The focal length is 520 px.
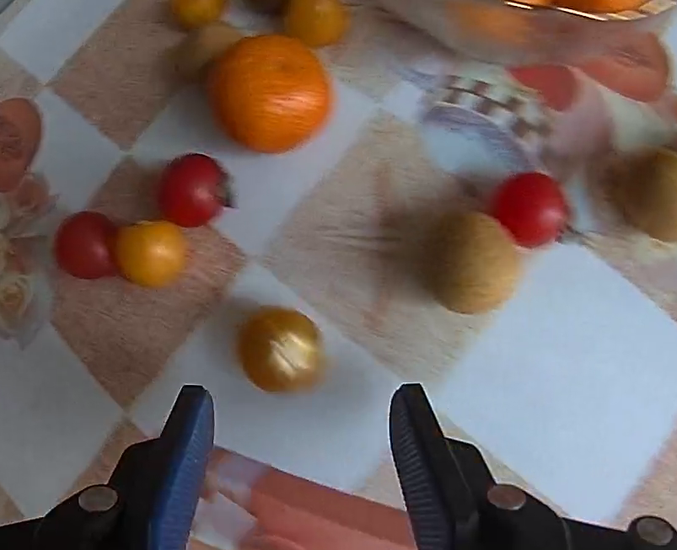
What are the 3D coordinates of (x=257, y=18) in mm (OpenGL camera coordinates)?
(-29, 96, -175)

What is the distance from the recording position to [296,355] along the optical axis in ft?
0.428

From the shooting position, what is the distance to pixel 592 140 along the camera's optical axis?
0.146m

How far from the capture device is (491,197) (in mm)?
137

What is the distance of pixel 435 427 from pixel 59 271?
0.140m

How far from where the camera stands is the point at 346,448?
0.453 feet

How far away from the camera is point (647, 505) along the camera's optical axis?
0.119 m

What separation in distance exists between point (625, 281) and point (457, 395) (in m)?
0.060

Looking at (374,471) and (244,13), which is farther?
(244,13)

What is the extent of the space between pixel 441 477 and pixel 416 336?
0.199ft

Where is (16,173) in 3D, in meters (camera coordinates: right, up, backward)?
(-0.131, 0.042, -0.180)

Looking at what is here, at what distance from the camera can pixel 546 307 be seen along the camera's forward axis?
138mm

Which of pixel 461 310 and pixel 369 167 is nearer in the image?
pixel 461 310

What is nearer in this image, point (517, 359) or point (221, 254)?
point (517, 359)

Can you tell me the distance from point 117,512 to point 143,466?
0.015 metres

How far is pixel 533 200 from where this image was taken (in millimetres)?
128

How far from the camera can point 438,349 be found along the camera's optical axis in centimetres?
14.0
